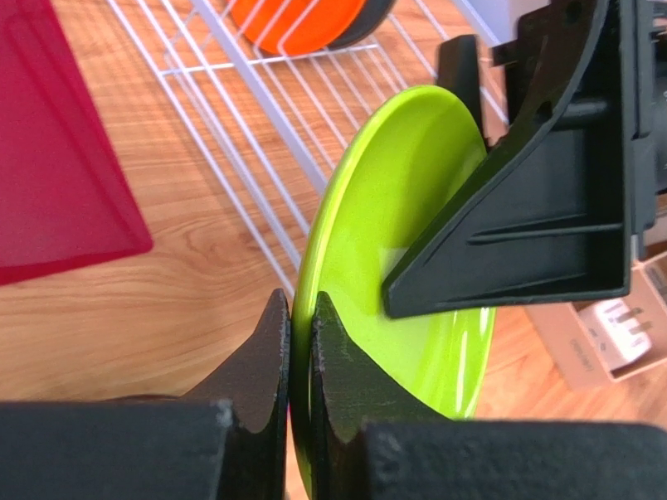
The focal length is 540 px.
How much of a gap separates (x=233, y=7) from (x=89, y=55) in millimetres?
157

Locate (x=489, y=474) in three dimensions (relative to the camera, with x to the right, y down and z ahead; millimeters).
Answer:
(9, 13, 32)

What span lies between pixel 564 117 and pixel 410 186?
0.176 feet

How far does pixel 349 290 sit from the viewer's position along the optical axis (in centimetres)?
16.8

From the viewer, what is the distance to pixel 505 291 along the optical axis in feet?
0.618

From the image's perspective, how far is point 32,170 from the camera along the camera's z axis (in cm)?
31.8

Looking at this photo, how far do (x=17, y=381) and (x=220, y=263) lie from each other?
0.143 metres

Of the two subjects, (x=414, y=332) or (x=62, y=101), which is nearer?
(x=414, y=332)

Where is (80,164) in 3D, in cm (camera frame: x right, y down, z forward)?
(-16.4, -5.5, 33.8)

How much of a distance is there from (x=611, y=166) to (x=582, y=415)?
0.408 meters

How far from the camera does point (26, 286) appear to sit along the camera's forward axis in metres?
0.288

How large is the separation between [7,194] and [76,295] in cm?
7.3

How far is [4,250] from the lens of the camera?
0.947 feet

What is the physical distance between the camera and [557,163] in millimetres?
183

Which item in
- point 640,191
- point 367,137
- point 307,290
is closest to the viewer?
point 307,290

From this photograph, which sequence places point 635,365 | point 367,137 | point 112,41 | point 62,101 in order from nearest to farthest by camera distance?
point 367,137, point 62,101, point 112,41, point 635,365

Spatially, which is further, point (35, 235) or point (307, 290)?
point (35, 235)

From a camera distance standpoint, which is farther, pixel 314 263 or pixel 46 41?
pixel 46 41

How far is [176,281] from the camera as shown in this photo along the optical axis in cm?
34.1

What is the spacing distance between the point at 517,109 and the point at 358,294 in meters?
0.123

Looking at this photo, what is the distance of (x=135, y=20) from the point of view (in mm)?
423

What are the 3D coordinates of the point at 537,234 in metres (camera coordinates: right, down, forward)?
(0.067, -0.005, 0.182)

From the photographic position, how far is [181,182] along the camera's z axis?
0.378 m
